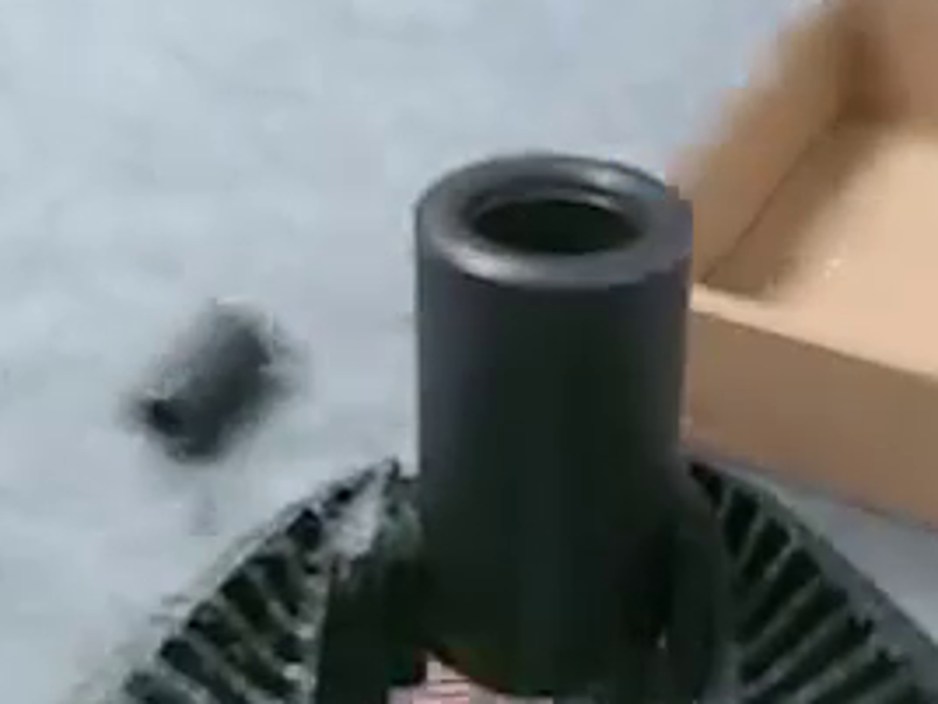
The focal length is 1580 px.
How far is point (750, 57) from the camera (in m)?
0.456
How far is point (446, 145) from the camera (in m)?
0.421
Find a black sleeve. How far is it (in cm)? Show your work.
Position in the image: (554, 397)
Opposite edges: (567, 155), (567, 702)
Apparent size = 702 − 155 = 547 px
Physical size ≈ 4.2 cm
Depth = focal length × physical size ÷ apparent size = 1580 × 4.2 ÷ 547 = 12.1 cm
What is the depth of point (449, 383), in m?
0.113
